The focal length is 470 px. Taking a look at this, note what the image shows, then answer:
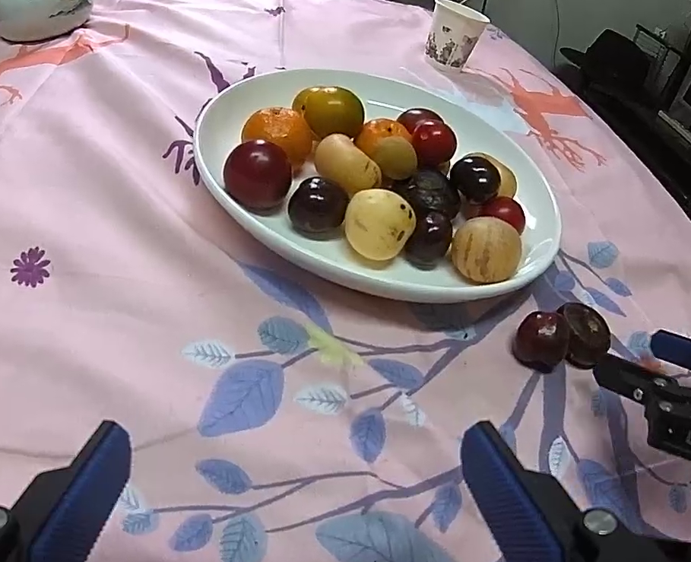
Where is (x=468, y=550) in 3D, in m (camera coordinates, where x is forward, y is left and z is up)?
(0.169, -0.055, -0.112)

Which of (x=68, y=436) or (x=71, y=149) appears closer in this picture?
(x=68, y=436)

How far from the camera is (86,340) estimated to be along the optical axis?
197mm

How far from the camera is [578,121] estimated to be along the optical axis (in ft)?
1.68

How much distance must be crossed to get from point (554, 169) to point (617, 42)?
3.501ft

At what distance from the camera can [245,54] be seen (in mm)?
463

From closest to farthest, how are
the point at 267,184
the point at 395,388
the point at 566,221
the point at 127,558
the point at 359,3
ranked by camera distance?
the point at 127,558 < the point at 395,388 < the point at 267,184 < the point at 566,221 < the point at 359,3

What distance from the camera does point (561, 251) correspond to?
0.33 m

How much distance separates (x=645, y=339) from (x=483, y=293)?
16.4 centimetres

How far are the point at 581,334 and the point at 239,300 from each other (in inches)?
7.75

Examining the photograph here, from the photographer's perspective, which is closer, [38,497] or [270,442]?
[38,497]

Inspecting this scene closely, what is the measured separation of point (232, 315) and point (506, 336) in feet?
0.51

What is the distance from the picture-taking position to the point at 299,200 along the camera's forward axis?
0.848 ft

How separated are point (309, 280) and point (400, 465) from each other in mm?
111

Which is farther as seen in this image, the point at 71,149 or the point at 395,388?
the point at 71,149

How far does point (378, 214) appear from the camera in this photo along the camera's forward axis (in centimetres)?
24.6

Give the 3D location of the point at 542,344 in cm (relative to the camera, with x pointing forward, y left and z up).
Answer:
(24.0, -10.9, -3.4)

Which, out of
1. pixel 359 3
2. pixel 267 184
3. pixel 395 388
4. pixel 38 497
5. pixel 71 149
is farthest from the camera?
pixel 359 3

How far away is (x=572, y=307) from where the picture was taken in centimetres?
26.6

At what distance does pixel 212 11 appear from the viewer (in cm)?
53.7

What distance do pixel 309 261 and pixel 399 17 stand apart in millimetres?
606

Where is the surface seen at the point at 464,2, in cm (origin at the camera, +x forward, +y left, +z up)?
(113.2, -35.8, 78.7)

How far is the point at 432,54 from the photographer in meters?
0.54
